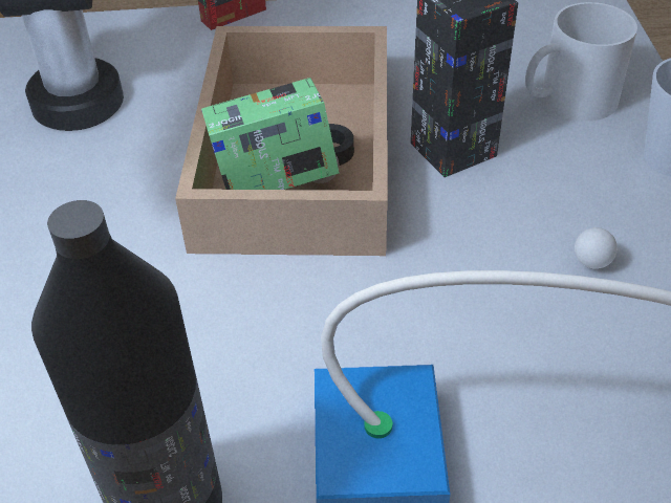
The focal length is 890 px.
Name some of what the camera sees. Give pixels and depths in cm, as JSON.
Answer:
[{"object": "bottle", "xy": [123, 367], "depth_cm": 51.1}, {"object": "ball", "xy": [596, 247], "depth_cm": 84.1}, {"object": "box", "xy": [460, 80], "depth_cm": 88.0}, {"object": "mug", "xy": [585, 67], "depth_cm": 97.9}]

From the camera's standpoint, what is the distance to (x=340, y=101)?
3.484 feet

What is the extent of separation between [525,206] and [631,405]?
25.3 centimetres

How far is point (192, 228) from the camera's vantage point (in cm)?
87.0

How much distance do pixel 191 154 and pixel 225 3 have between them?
364mm

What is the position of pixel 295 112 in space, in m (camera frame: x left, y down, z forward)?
(0.038, -0.132, 0.844)

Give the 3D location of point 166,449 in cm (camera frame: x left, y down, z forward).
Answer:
(11.1, 12.9, 58.2)

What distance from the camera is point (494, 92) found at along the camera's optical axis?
91.7 centimetres

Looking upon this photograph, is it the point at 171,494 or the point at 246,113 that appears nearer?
the point at 171,494

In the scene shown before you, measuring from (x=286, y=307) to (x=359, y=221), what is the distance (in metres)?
0.11

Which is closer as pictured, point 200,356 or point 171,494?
point 171,494

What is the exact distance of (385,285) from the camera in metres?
0.65

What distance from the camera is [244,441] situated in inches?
29.22

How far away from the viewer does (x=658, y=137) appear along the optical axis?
934 millimetres

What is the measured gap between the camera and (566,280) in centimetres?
62.1

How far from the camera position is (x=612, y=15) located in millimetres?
1016

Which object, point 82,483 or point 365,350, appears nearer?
point 82,483

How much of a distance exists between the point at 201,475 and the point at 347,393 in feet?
0.42
